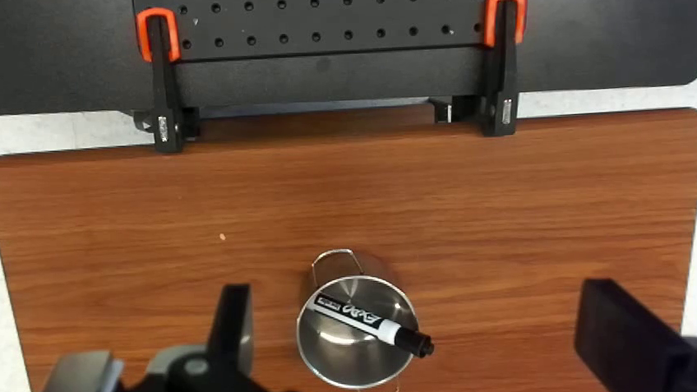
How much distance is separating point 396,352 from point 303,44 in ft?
0.865

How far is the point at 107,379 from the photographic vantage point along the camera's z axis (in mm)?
104

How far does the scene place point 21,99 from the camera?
0.482 m

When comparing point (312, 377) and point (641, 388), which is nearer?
point (641, 388)

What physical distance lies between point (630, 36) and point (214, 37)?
1.096 feet

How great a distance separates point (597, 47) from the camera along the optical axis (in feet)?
1.680

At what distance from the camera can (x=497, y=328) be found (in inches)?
21.53

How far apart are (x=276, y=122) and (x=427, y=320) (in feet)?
0.736

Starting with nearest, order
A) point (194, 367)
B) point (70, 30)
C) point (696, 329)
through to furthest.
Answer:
point (194, 367), point (70, 30), point (696, 329)

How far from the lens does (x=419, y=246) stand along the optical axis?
20.59 inches

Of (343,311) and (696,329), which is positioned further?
(696,329)

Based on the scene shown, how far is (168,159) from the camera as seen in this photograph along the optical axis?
496mm

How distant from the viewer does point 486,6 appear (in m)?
0.485

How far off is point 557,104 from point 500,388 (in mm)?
784

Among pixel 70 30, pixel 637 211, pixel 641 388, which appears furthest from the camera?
pixel 637 211

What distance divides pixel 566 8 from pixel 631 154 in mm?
130

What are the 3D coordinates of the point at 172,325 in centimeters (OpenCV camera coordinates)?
(-15.9, 11.7, 53.0)

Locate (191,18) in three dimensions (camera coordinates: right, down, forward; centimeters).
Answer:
(-12.2, -13.8, 47.3)

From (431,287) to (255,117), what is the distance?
22.4 cm

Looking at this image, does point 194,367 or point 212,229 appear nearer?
point 194,367

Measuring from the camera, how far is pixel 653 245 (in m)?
0.536

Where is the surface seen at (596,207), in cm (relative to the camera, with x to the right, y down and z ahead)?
(20.9, 1.0, 52.3)

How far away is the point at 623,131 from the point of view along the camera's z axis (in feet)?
1.675
